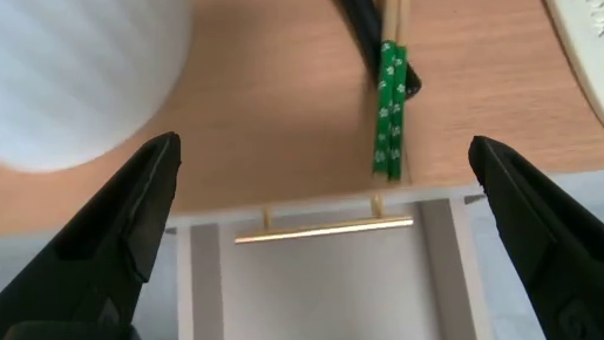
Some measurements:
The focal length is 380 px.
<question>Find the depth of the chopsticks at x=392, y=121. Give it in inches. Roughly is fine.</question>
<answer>Approximately 8 in.</answer>
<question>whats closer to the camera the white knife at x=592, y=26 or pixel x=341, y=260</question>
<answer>The white knife at x=592, y=26.</answer>
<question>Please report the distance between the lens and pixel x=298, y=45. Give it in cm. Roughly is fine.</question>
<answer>Approximately 24 cm.</answer>
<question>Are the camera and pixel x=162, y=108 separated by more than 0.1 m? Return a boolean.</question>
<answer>True</answer>
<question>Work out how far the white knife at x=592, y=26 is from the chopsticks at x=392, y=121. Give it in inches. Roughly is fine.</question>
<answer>Approximately 5 in.</answer>
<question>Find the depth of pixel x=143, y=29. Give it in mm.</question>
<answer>Approximately 181 mm.</answer>
